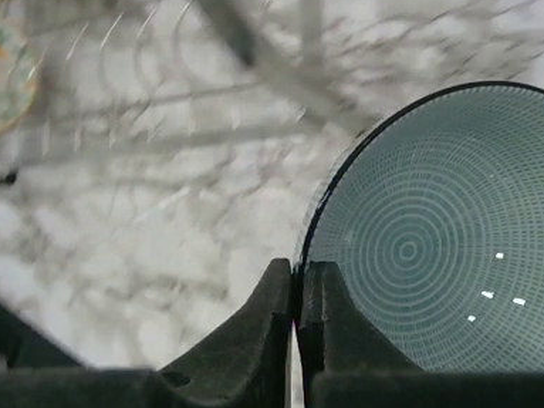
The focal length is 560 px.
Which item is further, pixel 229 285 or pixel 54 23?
pixel 54 23

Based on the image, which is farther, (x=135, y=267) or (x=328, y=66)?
(x=135, y=267)

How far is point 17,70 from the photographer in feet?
1.693

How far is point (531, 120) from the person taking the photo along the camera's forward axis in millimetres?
150

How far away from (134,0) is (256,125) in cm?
18.5

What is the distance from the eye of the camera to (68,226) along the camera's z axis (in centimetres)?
52.3

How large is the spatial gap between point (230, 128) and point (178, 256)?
0.109 metres

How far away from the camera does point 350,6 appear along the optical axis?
0.397 m

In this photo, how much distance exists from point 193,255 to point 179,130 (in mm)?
104

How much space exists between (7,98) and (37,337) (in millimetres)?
215

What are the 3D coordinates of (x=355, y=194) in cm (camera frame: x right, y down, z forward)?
(2.3, -0.3, 15.3)

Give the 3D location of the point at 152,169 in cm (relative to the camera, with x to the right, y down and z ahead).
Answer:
(-9.8, -2.9, 47.8)

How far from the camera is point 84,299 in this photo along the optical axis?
0.503 m

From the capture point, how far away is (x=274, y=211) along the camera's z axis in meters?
0.411

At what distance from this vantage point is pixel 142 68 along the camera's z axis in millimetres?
497

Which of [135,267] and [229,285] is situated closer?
[229,285]

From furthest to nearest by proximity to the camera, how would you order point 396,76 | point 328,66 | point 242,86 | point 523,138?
point 242,86 → point 328,66 → point 396,76 → point 523,138

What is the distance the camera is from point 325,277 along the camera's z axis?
0.405ft

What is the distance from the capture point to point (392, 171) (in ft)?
0.515

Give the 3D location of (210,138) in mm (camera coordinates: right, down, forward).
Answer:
(-47, -52, 450)

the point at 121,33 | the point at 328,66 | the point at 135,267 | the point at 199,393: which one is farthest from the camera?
the point at 121,33

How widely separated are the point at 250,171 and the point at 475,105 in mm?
288
